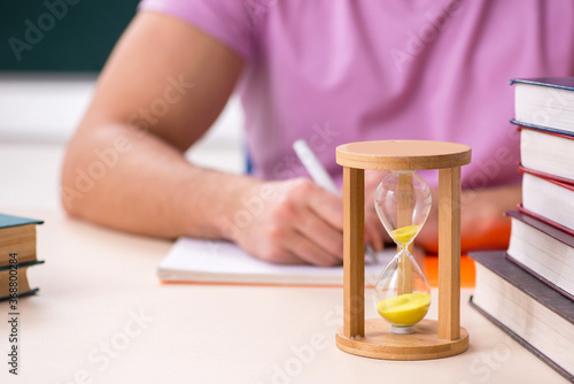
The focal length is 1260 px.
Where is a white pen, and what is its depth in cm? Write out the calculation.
Pixel: (323, 181)
Edges: (296, 140), (375, 262)
Size in pixels = √((375 − 296)² + (262 − 140)²) = 145 px
True size ≈ 11.7 cm
Distance = focal length × true size ÷ size in pixels = 1260 × 11.7 ÷ 145 = 101.7 cm
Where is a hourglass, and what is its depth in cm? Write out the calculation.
Pixel: (402, 271)
Edges: (402, 359), (404, 140)
Size in pixels = √((404 − 402)² + (359 − 140)²) = 219 px
True size ≈ 13.5 cm
Distance = focal length × true size ÷ size in pixels = 1260 × 13.5 ÷ 219 = 77.7 cm
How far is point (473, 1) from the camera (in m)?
1.15
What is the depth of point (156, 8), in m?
1.18
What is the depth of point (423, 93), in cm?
117.2
